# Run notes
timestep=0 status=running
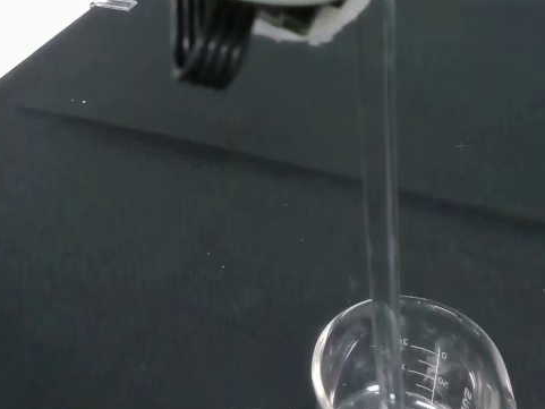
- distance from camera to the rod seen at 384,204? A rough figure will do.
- 45 cm
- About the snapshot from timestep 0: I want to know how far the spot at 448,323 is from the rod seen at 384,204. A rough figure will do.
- 18 cm
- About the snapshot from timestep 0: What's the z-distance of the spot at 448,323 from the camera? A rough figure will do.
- 27 cm
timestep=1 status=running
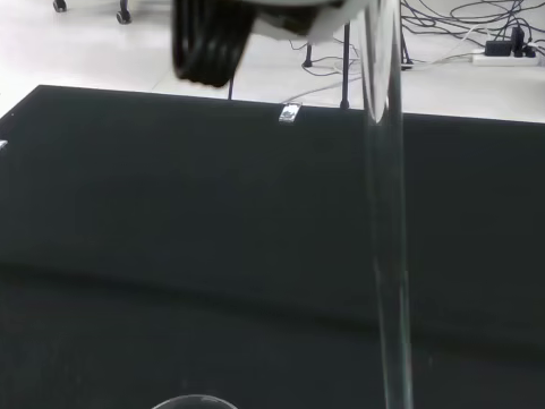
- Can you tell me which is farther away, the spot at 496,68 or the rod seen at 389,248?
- the spot at 496,68
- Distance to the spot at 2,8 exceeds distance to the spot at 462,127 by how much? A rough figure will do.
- 237 cm
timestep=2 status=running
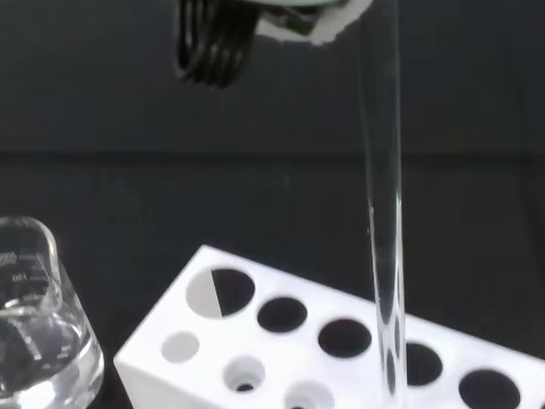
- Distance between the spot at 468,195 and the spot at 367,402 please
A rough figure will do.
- 24 cm
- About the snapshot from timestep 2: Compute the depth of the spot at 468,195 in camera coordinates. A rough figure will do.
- 47 cm
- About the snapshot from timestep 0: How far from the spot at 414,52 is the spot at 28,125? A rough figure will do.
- 33 cm
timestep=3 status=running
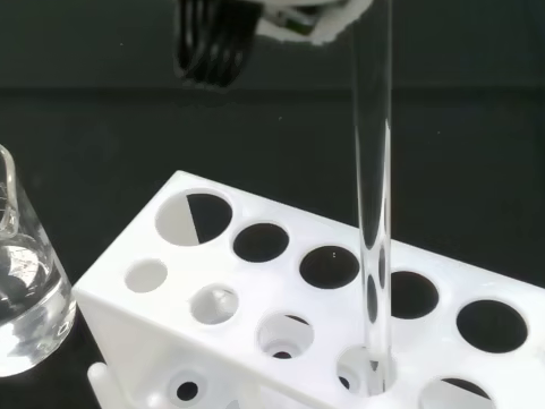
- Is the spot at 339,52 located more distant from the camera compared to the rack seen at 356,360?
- yes
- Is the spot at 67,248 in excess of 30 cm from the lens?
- yes
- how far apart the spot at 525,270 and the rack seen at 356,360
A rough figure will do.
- 16 cm
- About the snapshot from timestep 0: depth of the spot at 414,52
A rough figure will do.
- 59 cm
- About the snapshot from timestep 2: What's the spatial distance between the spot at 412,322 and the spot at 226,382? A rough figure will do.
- 8 cm
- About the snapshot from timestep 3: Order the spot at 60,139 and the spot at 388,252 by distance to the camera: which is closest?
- the spot at 388,252
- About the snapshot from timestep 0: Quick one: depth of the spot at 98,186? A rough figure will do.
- 49 cm
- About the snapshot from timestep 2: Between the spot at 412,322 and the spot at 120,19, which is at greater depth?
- the spot at 120,19
